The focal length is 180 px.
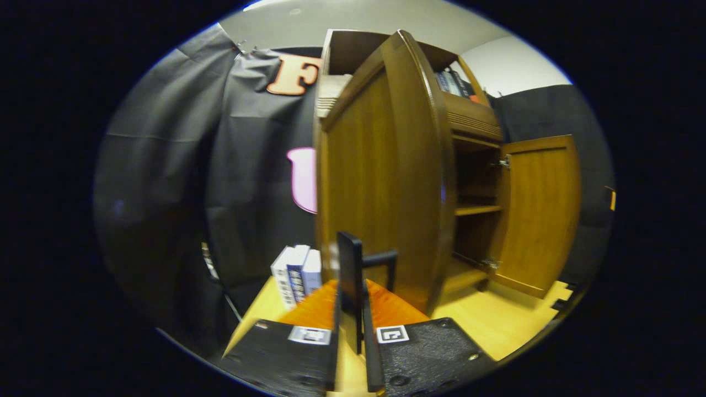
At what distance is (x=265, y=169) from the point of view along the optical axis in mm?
564

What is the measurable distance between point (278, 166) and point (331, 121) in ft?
1.331

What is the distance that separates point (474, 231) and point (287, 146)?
2.590ft

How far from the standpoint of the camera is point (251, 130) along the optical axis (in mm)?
505

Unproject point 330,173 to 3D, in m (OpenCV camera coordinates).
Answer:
(-0.035, -0.053, 0.293)

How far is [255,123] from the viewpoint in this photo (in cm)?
51.2

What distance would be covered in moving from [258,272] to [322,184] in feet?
1.715

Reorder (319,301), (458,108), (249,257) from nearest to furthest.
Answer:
1. (319,301)
2. (458,108)
3. (249,257)

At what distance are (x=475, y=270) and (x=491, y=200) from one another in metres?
0.295

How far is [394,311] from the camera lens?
7.8cm

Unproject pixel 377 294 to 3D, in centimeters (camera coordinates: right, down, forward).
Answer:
(1.8, 7.1, 10.3)

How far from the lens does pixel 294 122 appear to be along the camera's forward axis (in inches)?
24.27

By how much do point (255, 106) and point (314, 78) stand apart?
33.2 centimetres

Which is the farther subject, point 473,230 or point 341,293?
point 473,230

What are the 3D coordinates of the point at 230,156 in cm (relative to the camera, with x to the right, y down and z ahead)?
(-39.4, -16.5, 46.2)

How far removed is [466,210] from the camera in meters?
0.373

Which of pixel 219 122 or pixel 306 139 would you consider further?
pixel 306 139

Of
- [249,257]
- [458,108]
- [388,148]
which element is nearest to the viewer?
[388,148]

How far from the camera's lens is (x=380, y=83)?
13.0cm

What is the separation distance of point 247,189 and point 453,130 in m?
0.631

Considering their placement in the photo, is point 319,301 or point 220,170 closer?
point 319,301

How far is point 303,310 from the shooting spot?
0.082 meters

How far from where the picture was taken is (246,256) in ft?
1.716
